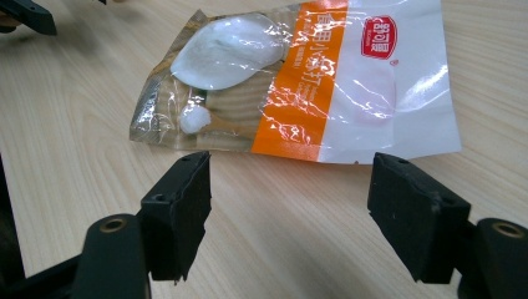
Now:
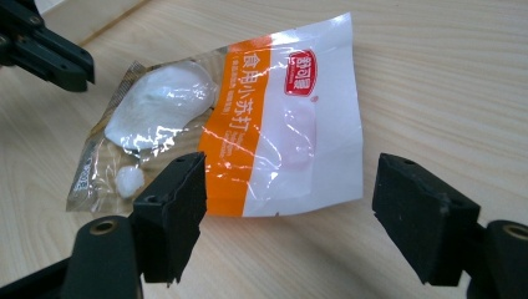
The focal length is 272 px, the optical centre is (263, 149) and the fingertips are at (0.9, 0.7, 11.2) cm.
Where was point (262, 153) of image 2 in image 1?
[337, 107]
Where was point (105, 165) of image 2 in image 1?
[167, 101]
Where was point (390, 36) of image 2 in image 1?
[471, 16]
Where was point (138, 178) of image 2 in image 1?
[204, 117]
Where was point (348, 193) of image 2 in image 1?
[438, 148]
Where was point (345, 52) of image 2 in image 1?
[433, 19]
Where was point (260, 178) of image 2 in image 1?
[336, 129]
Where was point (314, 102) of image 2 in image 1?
[394, 66]
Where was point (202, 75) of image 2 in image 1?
[272, 29]
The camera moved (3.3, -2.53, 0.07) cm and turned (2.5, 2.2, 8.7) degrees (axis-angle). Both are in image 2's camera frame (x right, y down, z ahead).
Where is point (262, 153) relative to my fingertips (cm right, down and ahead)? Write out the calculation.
Match in image 1: (337, 107)
Lens distortion: small
Corrected for the turn = (337, 107) rotated by (-2.5, -2.2, -8.7) degrees = (319, 110)
Shift in x = 319 - 262 = 57 px
Pixels from centre = 319 - 263 = 56 px
Depth = (focal length * move right - pixels from centre * move ahead) / shift = (272 * 3.3 - 56 * 0.07) / 57 = (897.6 - 3.92) / 57 = 893.68 / 57 = 15.7 cm
Right of the camera = (x - centre x) * depth / focal length = (262 - 263) * 15.7 / 272 = -0.1 cm
Down from the camera = (y - centre y) * depth / focal length = (153 - 149) * 15.7 / 272 = 0.2 cm
Offset = (right, down, depth) - fingertips = (-0.1, 0.2, 15.7) - (0.9, 0.7, 11.2) = (-1.0, -0.5, 4.5) cm
Would the fingertips close on that exact spot? no
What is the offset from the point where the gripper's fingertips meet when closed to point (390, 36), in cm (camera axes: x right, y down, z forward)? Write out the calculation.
Match in image 1: (471, 16)
Lens distortion: small
Corrected for the turn = (471, 16) rotated by (-2.5, -2.2, -8.7) degrees = (430, 6)
Shift in x = 430 - 390 = 40 px
Pixels from centre = 430 - 263 = 167 px
Depth = (focal length * move right - pixels from centre * move ahead) / shift = (272 * 3.3 - 167 * 0.07) / 40 = (897.6 - 11.69) / 40 = 885.91 / 40 = 22.1 cm
Right of the camera = (x - centre x) * depth / focal length = (390 - 263) * 22.1 / 272 = 10.3 cm
Down from the camera = (y - centre y) * depth / focal length = (36 - 149) * 22.1 / 272 = -9.2 cm
Offset = (right, down, depth) - fingertips = (10.3, -9.2, 22.1) - (0.9, 0.7, 11.2) = (9.4, -9.9, 10.9) cm
Would the fingertips close on that exact spot? no
